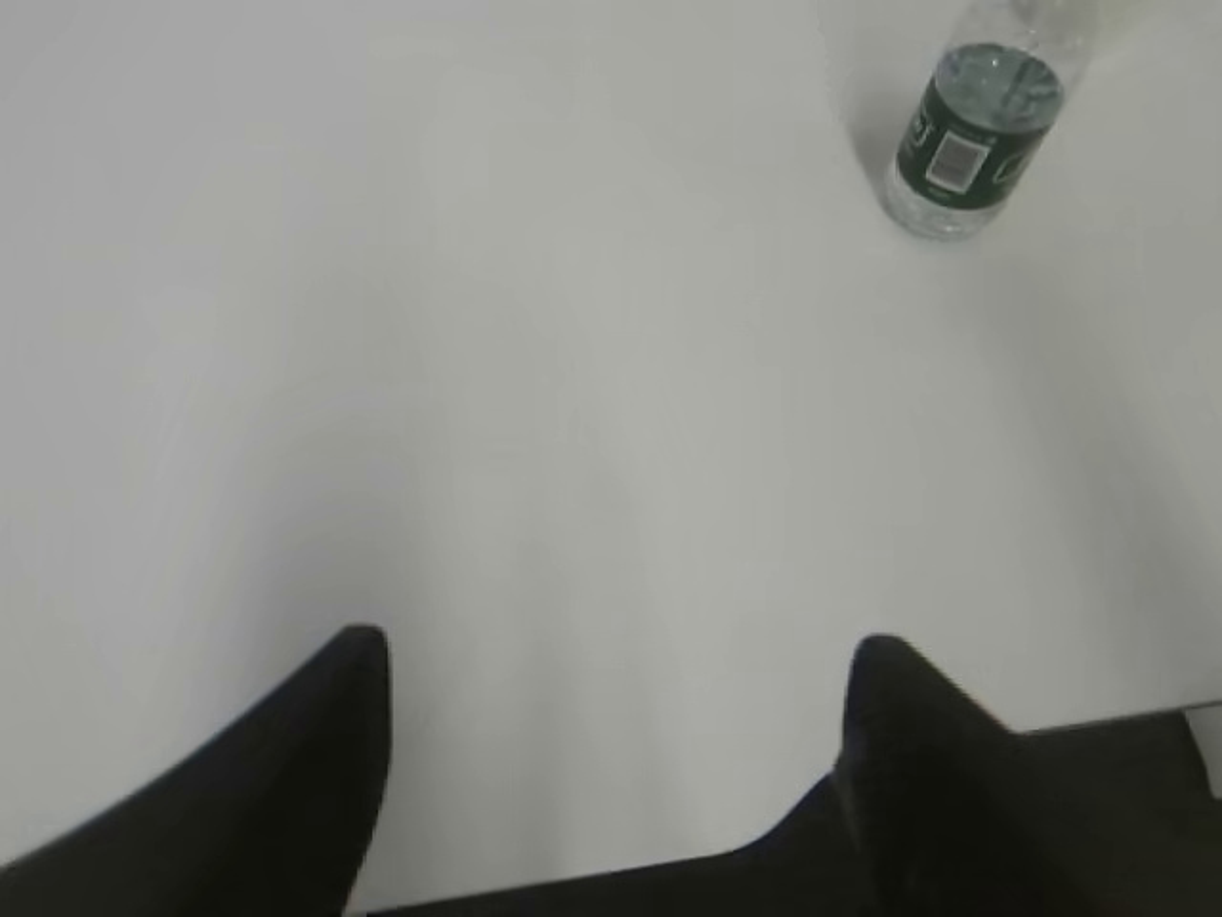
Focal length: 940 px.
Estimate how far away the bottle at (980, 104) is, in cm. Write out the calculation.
True size: about 5.8 cm
Edge pixels: (928, 78), (1044, 136)
Size in pixels = sqrt((1044 - 928)^2 + (136 - 78)^2) = 130 px
Depth = focal length * true size / size in pixels = 940 * 5.8 / 130 = 41.9 cm
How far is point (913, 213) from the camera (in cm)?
47.4
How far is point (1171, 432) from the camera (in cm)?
43.3
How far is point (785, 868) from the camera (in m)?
0.33
